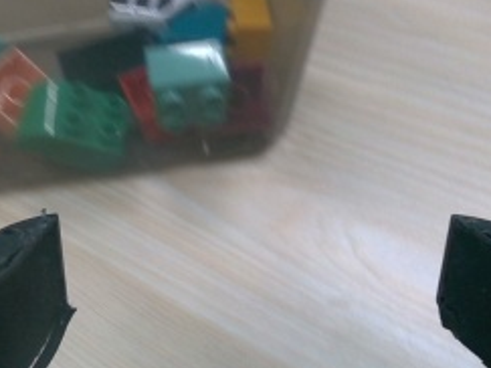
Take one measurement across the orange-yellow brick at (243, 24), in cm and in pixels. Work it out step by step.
Real span ≈ 2.2 cm
Edges: (229, 24), (271, 24)
Span in the image = 271 − 229 = 42 px
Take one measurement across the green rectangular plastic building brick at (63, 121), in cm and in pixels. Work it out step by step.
Real span ≈ 4.5 cm
Edges: (26, 110), (126, 140)
Span in the image = √((126 − 26)² + (140 − 110)²) = 104 px
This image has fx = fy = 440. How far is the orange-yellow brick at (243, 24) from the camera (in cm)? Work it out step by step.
Distance from the camera = focal length × real span ÷ span in the image = 440 × 2.2 ÷ 42 = 23.0 cm
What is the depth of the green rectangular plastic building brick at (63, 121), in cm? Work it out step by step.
Distance from the camera = focal length × real span ÷ span in the image = 440 × 4.5 ÷ 104 = 19.0 cm
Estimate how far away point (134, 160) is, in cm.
21.9
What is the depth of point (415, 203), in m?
0.21
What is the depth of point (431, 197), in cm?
20.9
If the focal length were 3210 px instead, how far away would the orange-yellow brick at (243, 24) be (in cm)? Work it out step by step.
Distance from the camera = focal length × real span ÷ span in the image = 3210 × 2.2 ÷ 42 = 168.1 cm
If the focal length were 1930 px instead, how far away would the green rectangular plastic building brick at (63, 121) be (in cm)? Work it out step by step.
Distance from the camera = focal length × real span ÷ span in the image = 1930 × 4.5 ÷ 104 = 83.5 cm
